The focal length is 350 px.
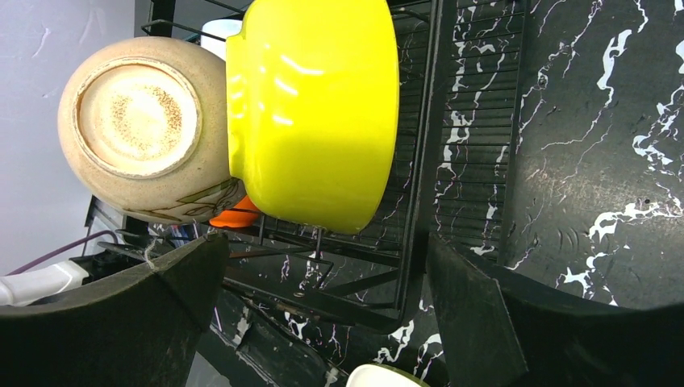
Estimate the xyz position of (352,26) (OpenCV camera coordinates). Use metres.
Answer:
(0.004, -0.059, 0.120)

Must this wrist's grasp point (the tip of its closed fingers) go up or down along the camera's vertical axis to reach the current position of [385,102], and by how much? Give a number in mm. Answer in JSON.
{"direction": "up", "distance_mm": 50}

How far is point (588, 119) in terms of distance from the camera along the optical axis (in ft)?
1.010

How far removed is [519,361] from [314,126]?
0.092 meters

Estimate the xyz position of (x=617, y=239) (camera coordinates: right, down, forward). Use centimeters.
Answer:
(23.1, 3.6, 29.1)

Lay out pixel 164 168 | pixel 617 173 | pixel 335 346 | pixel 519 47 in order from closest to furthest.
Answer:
pixel 164 168 → pixel 617 173 → pixel 519 47 → pixel 335 346

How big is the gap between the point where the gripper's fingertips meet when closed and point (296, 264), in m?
0.333

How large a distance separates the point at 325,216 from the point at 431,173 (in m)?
0.046

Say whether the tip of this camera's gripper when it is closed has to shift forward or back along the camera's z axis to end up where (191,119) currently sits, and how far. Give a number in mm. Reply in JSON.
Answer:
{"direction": "forward", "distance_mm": 21}

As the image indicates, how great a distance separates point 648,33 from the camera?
0.952 feet

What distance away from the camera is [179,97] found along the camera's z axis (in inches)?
6.74

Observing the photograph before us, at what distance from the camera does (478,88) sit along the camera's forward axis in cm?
36.1

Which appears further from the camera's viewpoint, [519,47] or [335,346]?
[335,346]

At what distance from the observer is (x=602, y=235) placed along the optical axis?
29.7 centimetres

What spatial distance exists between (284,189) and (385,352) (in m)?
0.321

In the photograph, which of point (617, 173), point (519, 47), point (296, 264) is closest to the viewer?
point (617, 173)

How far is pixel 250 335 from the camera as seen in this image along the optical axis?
0.508 metres

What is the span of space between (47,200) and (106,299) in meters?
0.848

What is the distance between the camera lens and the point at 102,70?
16.5 centimetres

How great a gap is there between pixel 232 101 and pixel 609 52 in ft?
1.099

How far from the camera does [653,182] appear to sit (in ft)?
0.924

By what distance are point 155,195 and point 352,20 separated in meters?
0.130

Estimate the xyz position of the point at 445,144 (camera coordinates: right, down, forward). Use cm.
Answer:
(11.0, -5.6, 37.4)

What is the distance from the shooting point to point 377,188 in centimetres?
13.4

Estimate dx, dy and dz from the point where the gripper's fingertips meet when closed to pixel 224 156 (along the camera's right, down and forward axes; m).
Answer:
(-0.053, -0.038, 0.031)

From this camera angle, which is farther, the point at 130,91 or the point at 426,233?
the point at 130,91

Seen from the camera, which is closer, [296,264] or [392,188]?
[392,188]
